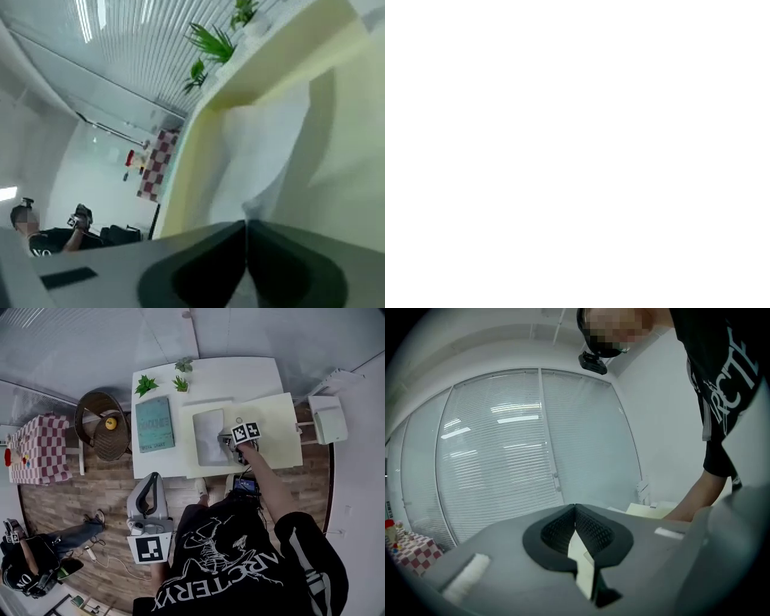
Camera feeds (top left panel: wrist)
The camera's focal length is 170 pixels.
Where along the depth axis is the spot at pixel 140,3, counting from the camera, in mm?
472 mm.
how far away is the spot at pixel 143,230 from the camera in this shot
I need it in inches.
147.0 in.
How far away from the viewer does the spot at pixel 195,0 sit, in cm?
39.3 cm.
